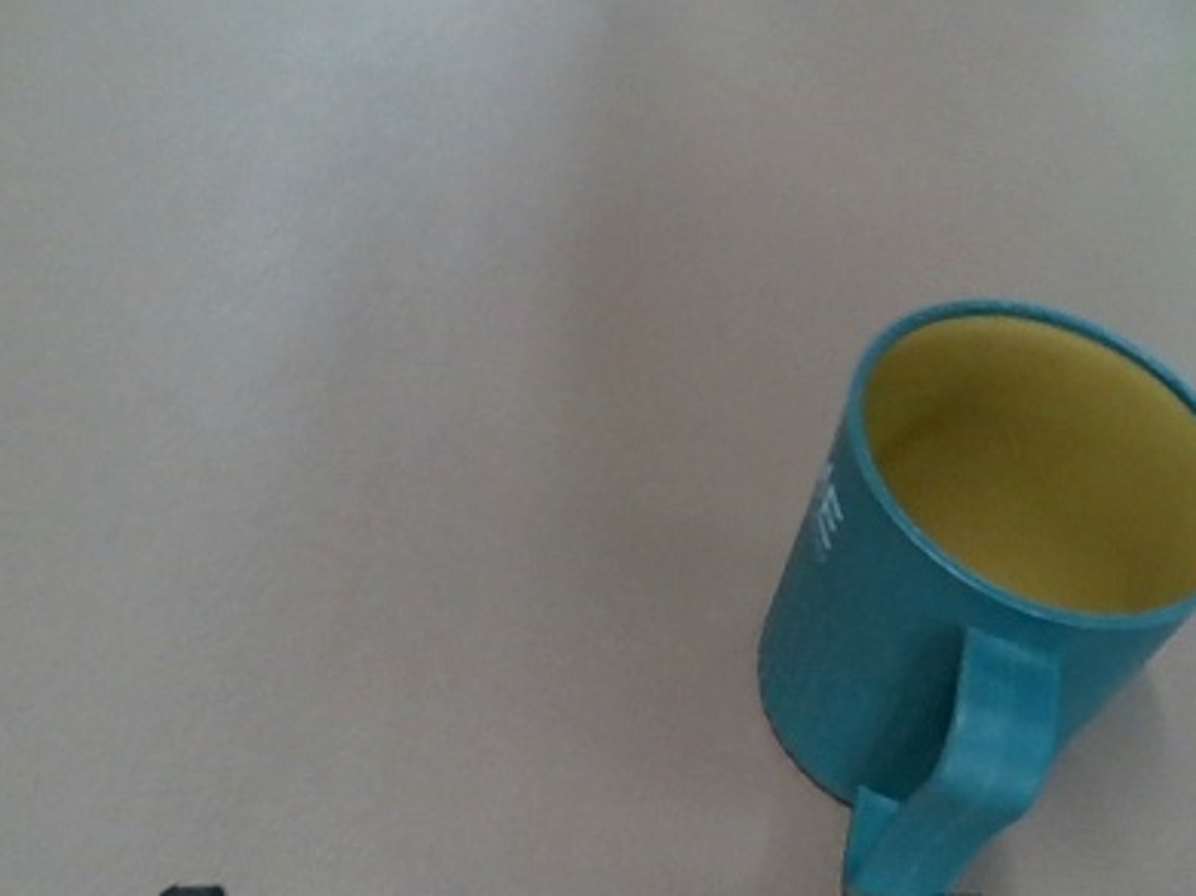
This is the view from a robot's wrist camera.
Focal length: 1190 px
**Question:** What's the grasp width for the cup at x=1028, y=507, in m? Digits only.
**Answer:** 0.066

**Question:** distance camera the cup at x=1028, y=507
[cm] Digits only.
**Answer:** 27.4

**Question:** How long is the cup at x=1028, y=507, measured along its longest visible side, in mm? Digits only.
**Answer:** 115

